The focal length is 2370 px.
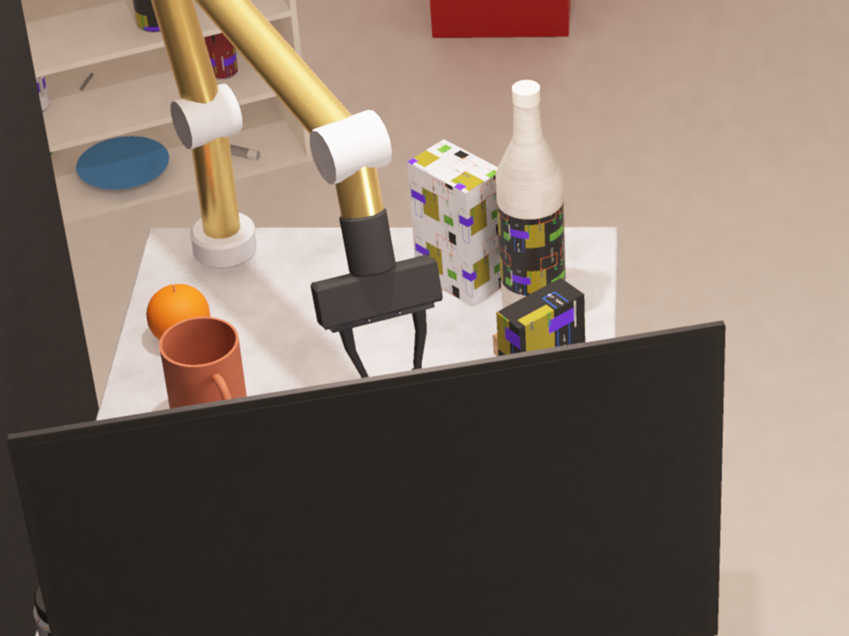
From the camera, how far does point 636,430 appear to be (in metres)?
2.05

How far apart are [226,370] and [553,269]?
0.40m

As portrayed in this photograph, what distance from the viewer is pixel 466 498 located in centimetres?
206.3

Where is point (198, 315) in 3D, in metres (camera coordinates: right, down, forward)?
(-0.260, -0.002, 2.729)

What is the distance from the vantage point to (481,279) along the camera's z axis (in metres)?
2.78

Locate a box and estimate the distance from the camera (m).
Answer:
(456,219), 2.726 m

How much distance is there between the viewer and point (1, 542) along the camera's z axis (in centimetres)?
269.2

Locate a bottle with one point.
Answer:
(529, 204)

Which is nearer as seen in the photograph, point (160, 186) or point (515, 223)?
point (515, 223)

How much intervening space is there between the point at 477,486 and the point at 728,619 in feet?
4.79

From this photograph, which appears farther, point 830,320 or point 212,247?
point 830,320

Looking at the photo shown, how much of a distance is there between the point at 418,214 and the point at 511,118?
5.699 ft

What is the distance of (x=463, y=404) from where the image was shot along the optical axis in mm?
1997

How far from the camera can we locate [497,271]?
2793 millimetres

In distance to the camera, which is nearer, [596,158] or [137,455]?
[137,455]

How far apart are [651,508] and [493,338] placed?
2.042ft

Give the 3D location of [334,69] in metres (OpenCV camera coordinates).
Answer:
(-0.177, -0.489, 4.659)

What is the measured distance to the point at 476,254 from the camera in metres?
2.75

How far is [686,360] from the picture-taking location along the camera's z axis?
2011 millimetres
